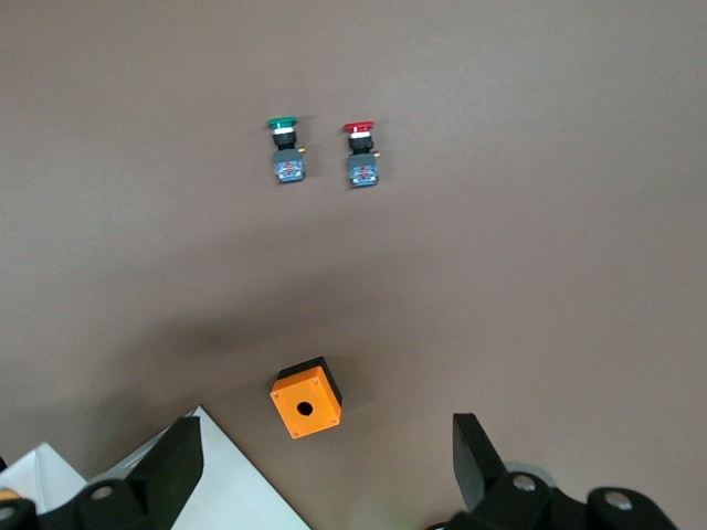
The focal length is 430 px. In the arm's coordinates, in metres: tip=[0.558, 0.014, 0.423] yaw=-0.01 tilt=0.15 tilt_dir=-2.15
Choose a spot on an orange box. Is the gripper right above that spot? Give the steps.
Orange box: pixel (305, 394)
Where the gripper would land: (370, 235)
Gap right in the image ≈ -0.086 m
Gap up in the image ≈ -0.210 m
Image right, in the arm's axes = (cos(yaw), sin(yaw)) = (cos(-0.01), sin(-0.01)) = (1.000, -0.010)
Image up, in the arm's axes = (-sin(yaw), cos(yaw)) = (0.010, 1.000)
Move = gap right * image right + gap up * image up = -0.086 * (1.000, -0.010) + (-0.210) * (0.010, 1.000) = (-0.088, -0.209) m
New position = tip + move = (0.558, 0.014) + (-0.088, -0.209) = (0.470, -0.195) m
Length of the move = sqrt((-0.088)^2 + (-0.209)^2) = 0.227 m
Lined up (within 0.02 m)? 0.227 >= 0.02, so no
